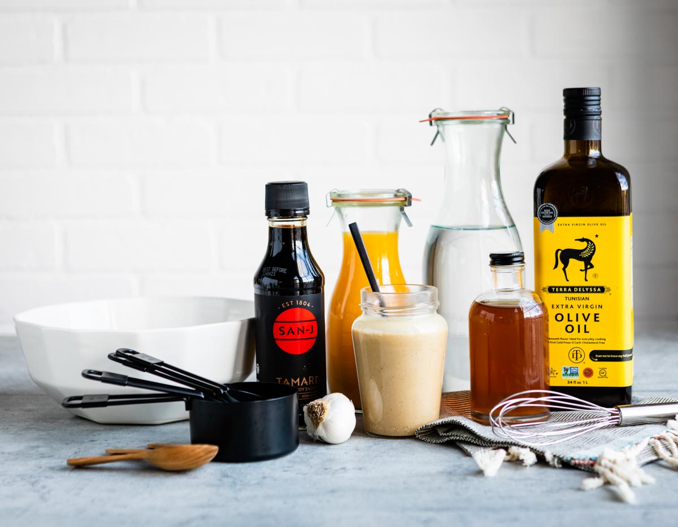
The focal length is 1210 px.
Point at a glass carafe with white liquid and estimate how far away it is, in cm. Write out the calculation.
Location: (466, 224)
Endpoints: (452, 391), (477, 112)
Size in pixels = √((477 - 452)² + (391 - 112)²) = 280 px
Actual size ≈ 24.4 cm
Distance = focal length · actual size / size in pixels = 1210 · 24.4 / 280 = 105.4 cm
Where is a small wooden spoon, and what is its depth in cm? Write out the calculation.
Location: (158, 456)
Endpoints: (65, 462), (216, 452)
Size in pixels = √((216 - 65)² + (462 - 452)²) = 151 px
Actual size ≈ 11.2 cm
Distance = focal length · actual size / size in pixels = 1210 · 11.2 / 151 = 89.7 cm
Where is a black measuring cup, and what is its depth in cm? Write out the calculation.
Location: (218, 418)
Endpoints: (65, 398), (298, 431)
Size in pixels = √((298 - 65)² + (431 - 398)²) = 235 px
Actual size ≈ 17.8 cm
Distance = focal length · actual size / size in pixels = 1210 · 17.8 / 235 = 91.7 cm
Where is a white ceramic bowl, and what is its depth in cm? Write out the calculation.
Location: (140, 331)
Endpoints: (24, 356), (252, 337)
Size in pixels = √((252 - 24)² + (356 - 337)²) = 229 px
Actual size ≈ 19.2 cm
Distance = focal length · actual size / size in pixels = 1210 · 19.2 / 229 = 101.4 cm
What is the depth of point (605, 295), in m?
1.002
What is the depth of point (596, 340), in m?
1.009
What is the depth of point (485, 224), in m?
1.055
